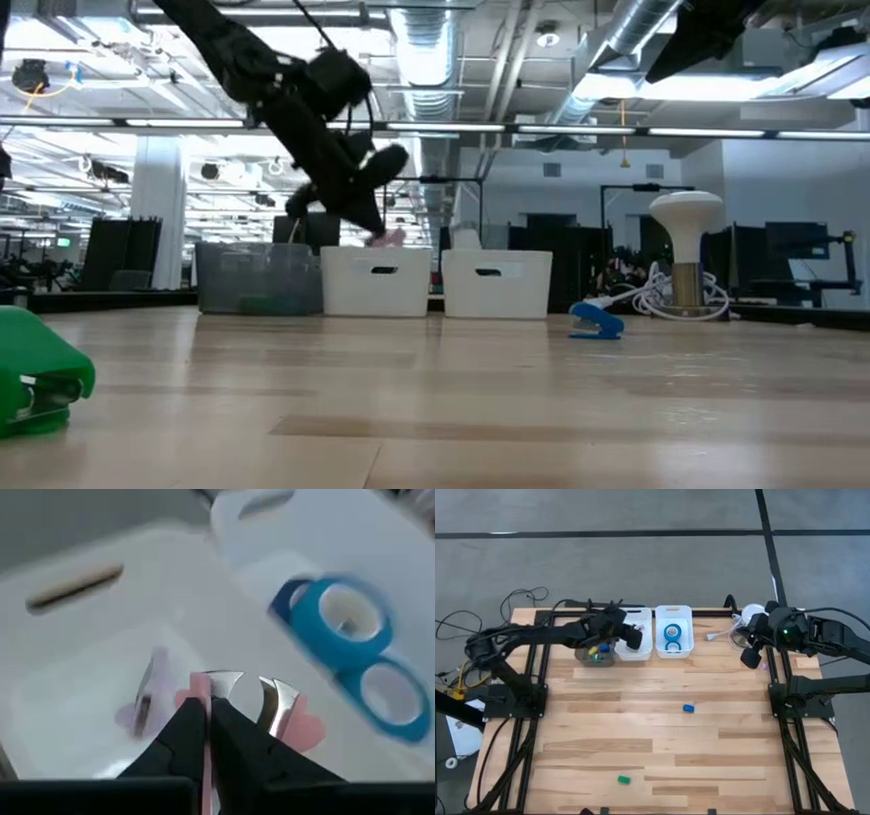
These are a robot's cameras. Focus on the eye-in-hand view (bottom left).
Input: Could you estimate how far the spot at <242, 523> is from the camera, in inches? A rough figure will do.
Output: about 10in
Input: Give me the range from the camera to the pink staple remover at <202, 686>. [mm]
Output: about 125mm
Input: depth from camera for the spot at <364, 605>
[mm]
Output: about 239mm
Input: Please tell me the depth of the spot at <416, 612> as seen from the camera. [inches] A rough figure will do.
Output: about 11in
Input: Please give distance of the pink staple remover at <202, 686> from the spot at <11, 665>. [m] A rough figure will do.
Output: about 0.12m
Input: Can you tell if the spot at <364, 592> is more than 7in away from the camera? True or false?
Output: true
